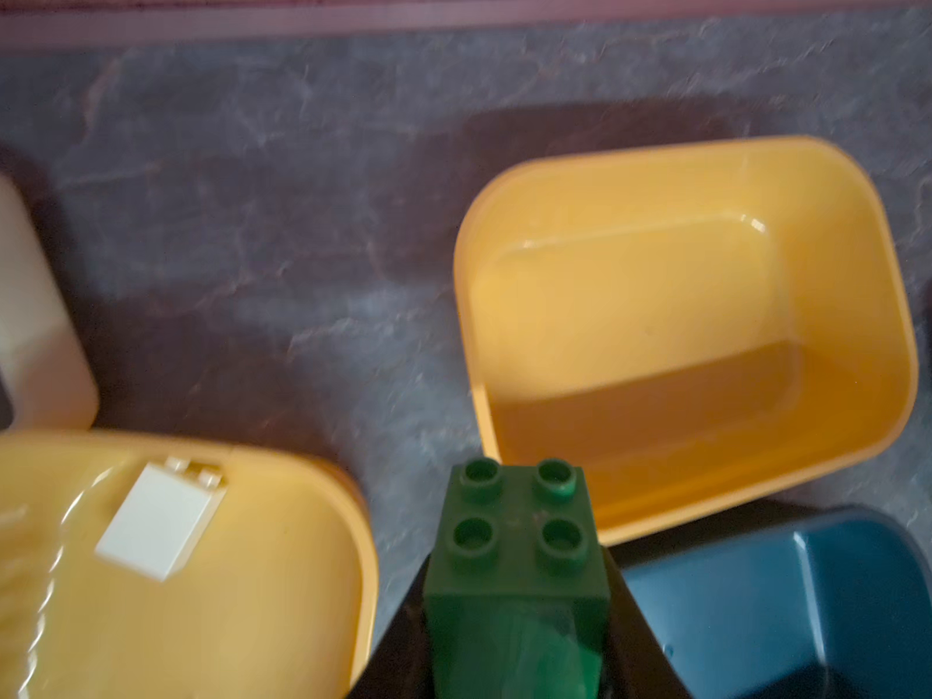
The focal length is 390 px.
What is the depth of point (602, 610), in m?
0.07
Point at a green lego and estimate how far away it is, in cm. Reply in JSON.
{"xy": [515, 578], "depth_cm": 6.6}
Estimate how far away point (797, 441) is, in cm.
22.6
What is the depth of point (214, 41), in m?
0.22
